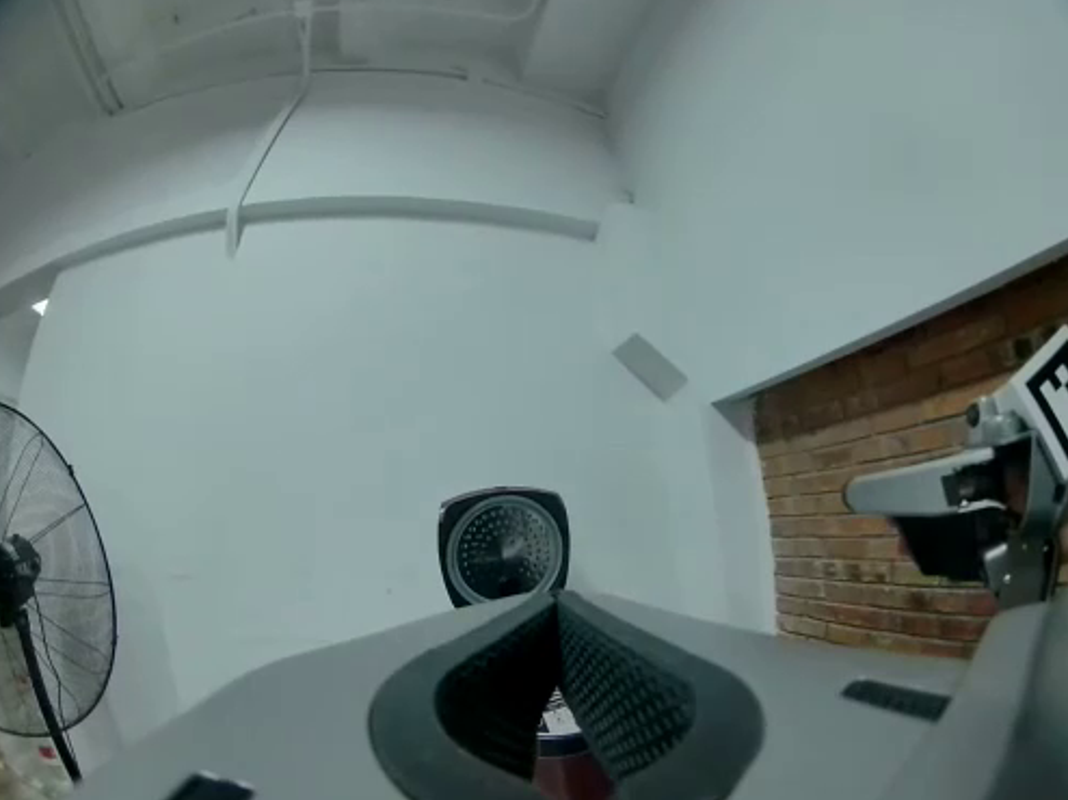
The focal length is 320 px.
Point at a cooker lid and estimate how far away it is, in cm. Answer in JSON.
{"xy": [504, 543], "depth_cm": 62.1}
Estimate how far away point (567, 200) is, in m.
1.023
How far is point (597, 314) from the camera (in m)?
1.027
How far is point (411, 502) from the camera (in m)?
0.739
